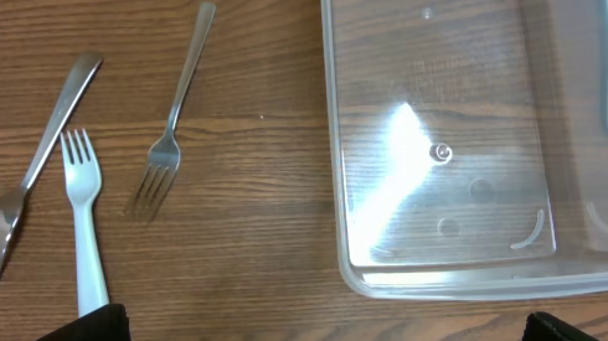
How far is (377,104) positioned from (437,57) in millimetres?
65

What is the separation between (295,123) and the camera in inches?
12.35

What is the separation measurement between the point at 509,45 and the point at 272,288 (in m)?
0.272

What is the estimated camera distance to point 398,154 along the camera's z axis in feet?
1.008

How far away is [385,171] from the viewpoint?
0.304m

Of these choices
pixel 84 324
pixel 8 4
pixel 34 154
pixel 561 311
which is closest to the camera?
pixel 84 324

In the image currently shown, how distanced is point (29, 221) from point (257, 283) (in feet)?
0.563

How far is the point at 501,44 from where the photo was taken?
12.87 inches

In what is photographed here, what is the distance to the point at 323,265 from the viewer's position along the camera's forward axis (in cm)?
28.9

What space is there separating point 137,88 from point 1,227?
0.136 metres

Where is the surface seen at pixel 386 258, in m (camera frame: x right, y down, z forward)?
(0.060, 0.064, 0.290)

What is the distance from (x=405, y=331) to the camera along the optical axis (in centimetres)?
27.8

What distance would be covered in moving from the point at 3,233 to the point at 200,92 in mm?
170

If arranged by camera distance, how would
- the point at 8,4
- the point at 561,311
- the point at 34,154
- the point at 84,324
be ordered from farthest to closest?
the point at 8,4 > the point at 34,154 > the point at 561,311 > the point at 84,324

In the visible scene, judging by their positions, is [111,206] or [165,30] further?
[165,30]

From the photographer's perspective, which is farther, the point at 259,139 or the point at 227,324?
the point at 259,139

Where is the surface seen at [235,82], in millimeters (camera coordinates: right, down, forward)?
(-54, -69, 322)

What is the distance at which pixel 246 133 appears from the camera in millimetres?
313

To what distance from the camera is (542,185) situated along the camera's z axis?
300mm

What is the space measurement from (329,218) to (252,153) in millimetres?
76

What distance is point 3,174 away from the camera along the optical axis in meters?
0.308

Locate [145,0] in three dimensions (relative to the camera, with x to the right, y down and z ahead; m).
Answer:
(-0.129, -0.139, 0.340)

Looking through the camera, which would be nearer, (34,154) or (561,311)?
(561,311)
